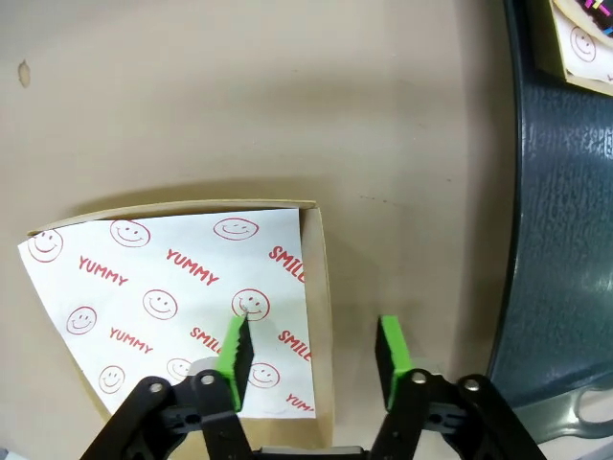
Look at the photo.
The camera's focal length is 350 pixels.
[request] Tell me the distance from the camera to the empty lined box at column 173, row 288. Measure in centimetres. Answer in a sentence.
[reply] In this image, the depth of the empty lined box at column 173, row 288 is roughly 14.8 cm.
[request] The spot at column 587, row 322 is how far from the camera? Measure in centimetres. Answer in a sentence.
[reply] The spot at column 587, row 322 sits 15.6 cm from the camera.
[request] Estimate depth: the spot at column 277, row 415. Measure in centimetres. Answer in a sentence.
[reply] In camera coordinates, the spot at column 277, row 415 has a depth of 17.5 cm.
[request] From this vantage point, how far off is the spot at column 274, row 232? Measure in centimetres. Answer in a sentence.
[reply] Relative to the camera, the spot at column 274, row 232 sits at a depth of 13.8 cm.
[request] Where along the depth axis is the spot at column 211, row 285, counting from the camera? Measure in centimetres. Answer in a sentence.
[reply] Seen from the camera, the spot at column 211, row 285 lies at a depth of 14.8 cm.
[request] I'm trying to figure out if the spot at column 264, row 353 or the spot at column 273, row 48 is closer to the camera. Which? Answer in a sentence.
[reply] Of the spot at column 273, row 48 and the spot at column 264, row 353, the one nearer the lens is the spot at column 273, row 48.
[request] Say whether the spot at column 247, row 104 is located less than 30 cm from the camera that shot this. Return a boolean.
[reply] true
